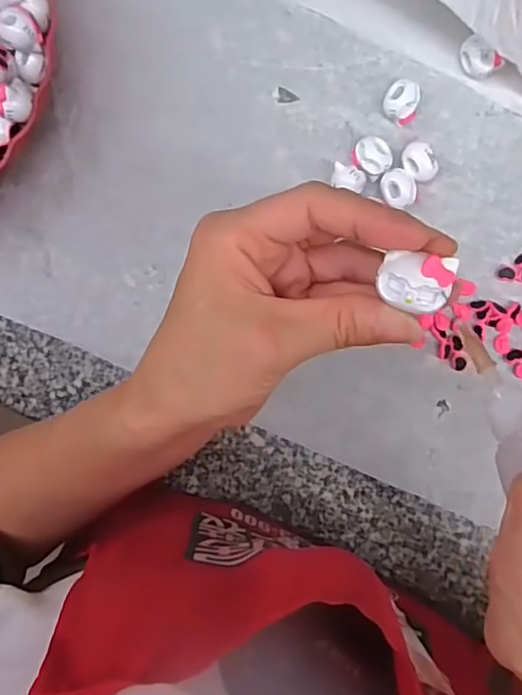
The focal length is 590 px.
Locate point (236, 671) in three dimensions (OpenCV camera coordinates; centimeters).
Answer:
(-0.9, 11.3, 20.6)

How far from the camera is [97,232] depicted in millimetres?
409

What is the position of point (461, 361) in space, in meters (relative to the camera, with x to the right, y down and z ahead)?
(0.131, 0.009, 0.387)

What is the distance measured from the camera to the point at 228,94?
39.9 centimetres

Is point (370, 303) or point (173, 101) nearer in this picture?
point (370, 303)

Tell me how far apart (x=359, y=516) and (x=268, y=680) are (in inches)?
7.93

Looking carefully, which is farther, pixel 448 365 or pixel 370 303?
pixel 448 365

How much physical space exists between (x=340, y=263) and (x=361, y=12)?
0.246 metres

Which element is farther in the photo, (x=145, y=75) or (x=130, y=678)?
(x=145, y=75)

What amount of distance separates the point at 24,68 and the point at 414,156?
251 millimetres

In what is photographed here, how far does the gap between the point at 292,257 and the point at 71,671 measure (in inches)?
6.48

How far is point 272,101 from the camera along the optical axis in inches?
15.70

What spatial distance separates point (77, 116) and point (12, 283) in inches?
4.85

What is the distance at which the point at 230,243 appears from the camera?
21.3 centimetres

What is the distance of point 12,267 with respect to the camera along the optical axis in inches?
16.37

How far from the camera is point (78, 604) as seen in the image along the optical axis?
0.222 m

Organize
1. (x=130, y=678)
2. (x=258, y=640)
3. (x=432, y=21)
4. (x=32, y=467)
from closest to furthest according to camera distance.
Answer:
1. (x=130, y=678)
2. (x=258, y=640)
3. (x=32, y=467)
4. (x=432, y=21)

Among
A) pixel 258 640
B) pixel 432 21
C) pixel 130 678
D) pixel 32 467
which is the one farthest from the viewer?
pixel 432 21

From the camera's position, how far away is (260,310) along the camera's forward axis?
0.683 ft

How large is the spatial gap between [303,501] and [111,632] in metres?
0.210

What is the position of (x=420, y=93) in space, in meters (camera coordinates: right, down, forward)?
(0.106, -0.168, 0.393)

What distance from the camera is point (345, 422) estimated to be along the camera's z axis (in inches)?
15.73

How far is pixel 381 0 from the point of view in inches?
15.39
